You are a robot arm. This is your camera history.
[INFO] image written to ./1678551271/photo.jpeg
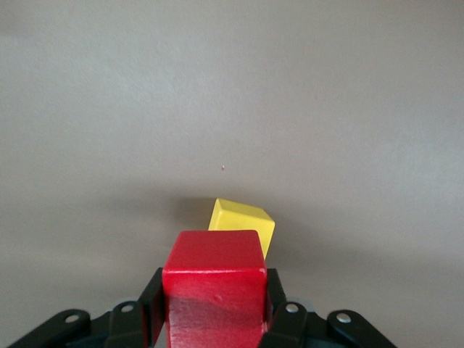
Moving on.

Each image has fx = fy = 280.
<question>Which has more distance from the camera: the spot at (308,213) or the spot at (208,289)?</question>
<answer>The spot at (308,213)</answer>
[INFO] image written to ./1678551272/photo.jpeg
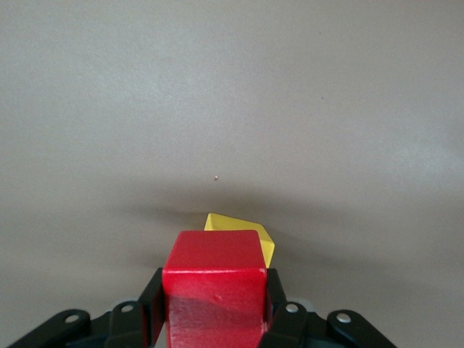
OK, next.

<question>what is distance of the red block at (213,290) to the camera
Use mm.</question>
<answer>132 millimetres</answer>
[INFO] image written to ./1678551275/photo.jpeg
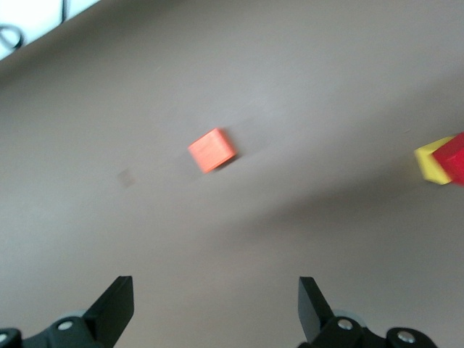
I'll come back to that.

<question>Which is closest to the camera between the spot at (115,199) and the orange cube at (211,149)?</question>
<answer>The orange cube at (211,149)</answer>
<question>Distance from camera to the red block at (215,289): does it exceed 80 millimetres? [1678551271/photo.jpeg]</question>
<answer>Yes</answer>
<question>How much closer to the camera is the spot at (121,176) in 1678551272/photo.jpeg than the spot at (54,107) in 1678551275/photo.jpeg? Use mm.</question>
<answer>269 millimetres</answer>
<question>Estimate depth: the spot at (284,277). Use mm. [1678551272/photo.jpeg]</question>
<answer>259 millimetres</answer>
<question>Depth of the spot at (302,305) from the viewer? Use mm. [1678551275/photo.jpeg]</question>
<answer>143 millimetres</answer>
